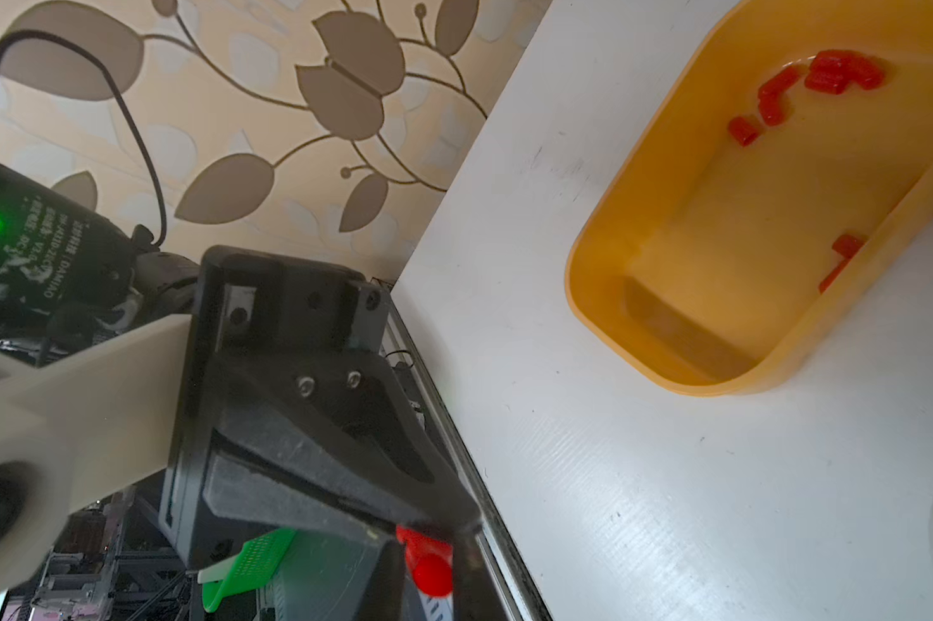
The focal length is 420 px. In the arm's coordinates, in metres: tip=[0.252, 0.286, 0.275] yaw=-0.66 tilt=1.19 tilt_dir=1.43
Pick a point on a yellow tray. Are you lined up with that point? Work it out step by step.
Yellow tray: pixel (704, 255)
Spot straight below the gripper: (790, 561)
Offset right in the image ≈ 0.009 m, after correcting for the viewing angle (in raw pixels, the point is left of the landing spot)
Offset up in the image ≈ 0.193 m
Image right, in the arm's axes = (cos(yaw), sin(yaw)) = (cos(-0.66), sin(-0.66)) = (0.790, -0.613)
Image up, in the arm's axes = (-sin(yaw), cos(yaw)) = (0.613, 0.790)
Move = offset right × image right + offset up × image up = 0.009 × (0.790, -0.613) + 0.193 × (0.613, 0.790) = (0.125, 0.147) m
New position = tip + move = (0.252, 0.286) + (0.125, 0.147) = (0.377, 0.433) m
Distance to move = √(0.125² + 0.147²) = 0.193 m
Lined up (within 0.02 m)? 0.193 ≥ 0.02, so no
